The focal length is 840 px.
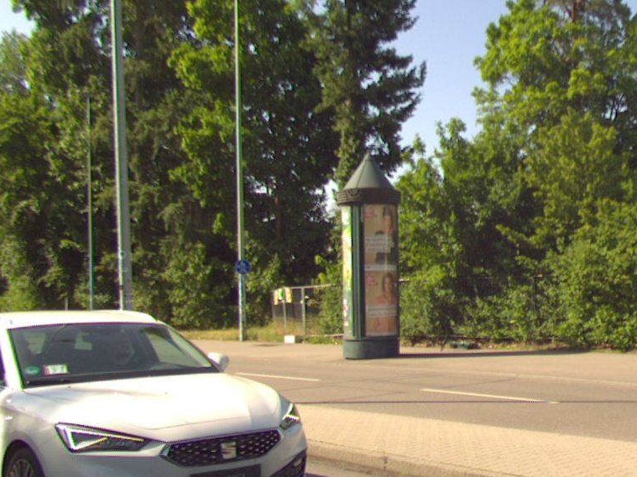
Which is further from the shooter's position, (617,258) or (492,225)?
(492,225)

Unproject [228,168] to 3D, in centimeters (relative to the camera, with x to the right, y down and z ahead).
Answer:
(-368, -288, 3788)

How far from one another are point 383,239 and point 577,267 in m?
5.38

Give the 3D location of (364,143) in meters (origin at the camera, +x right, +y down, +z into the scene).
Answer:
(2.01, -3.81, 35.16)

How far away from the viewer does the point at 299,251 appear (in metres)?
38.8

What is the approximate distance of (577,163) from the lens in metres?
23.1

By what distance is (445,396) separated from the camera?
13683mm

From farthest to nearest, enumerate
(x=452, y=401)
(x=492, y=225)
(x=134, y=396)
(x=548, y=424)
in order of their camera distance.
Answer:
1. (x=492, y=225)
2. (x=452, y=401)
3. (x=548, y=424)
4. (x=134, y=396)

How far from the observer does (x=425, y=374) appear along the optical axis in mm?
18359

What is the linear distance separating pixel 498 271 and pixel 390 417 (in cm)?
1506

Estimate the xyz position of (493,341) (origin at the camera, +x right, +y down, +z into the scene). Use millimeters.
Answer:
(5139, 2950, 24259)

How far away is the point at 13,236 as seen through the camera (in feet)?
180

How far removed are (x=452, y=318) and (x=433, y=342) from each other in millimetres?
1002

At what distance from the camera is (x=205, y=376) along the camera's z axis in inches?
248

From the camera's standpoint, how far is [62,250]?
159ft

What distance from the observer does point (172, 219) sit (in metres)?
40.6

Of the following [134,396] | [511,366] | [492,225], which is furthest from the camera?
[492,225]

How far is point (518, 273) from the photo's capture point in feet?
78.6

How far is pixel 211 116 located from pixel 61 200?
13301 mm

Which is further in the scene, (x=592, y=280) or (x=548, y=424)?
(x=592, y=280)

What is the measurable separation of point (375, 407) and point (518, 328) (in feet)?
44.2

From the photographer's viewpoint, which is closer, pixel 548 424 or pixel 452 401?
pixel 548 424

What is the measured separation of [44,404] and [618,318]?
1788 cm
